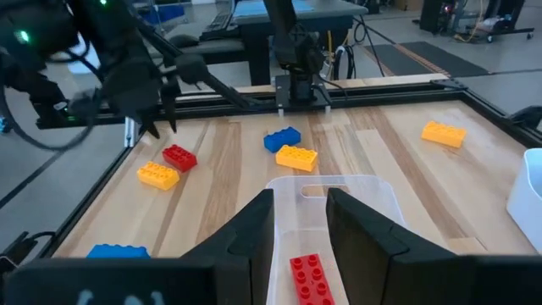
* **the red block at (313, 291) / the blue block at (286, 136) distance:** 29.9 cm
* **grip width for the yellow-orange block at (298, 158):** 3.5 cm
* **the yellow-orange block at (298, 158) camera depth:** 46.0 cm
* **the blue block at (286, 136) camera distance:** 51.6 cm
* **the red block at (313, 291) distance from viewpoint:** 26.8 cm
